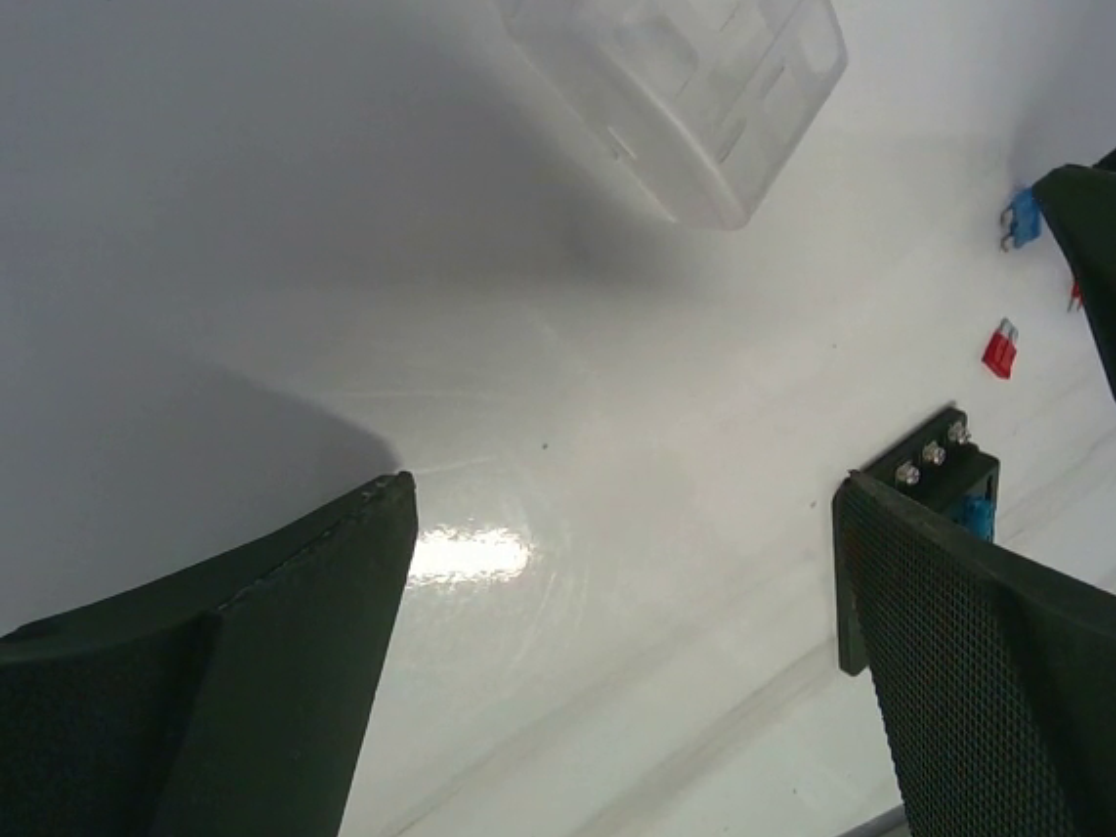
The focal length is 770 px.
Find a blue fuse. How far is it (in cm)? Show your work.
Location: (1023, 216)
Edge pixels: (1021, 190), (1021, 247)
Size in the image = 247 - 190 = 57 px
True size ≈ 2.0 cm
Depth = focal length * true size / size in the image = 770 * 2.0 / 57 = 27.0 cm
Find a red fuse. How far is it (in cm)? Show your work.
Location: (1001, 352)
Edge pixels: (995, 375), (1007, 319)
Size in the image = sqrt((1007 - 995)^2 + (375 - 319)^2) = 57 px
True size ≈ 2.2 cm
Depth = focal length * true size / size in the image = 770 * 2.2 / 57 = 29.7 cm
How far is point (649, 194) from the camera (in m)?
0.17
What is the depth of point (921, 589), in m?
0.11
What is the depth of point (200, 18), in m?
0.11
